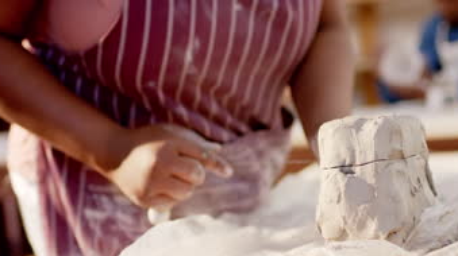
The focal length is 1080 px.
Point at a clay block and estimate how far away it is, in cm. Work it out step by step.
Location: (373, 178)
Edge pixels: (355, 239), (389, 117)
Size in the image = √((389 − 355)² + (239 − 117)²) = 127 px
Actual size ≈ 14.0 cm
Depth = focal length × actual size ÷ size in the image = 1080 × 14.0 ÷ 127 = 119.1 cm
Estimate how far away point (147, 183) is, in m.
1.419
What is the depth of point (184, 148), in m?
1.420
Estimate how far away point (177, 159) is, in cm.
140.4
